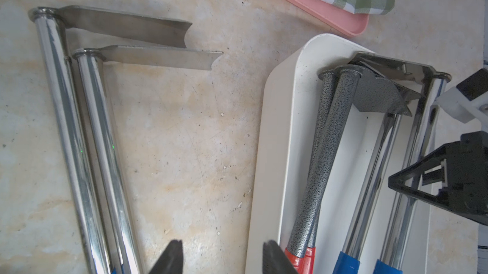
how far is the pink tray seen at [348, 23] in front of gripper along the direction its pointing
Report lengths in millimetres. 304
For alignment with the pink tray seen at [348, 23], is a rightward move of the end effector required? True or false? true
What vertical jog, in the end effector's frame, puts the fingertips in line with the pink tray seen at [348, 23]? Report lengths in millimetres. up by 86
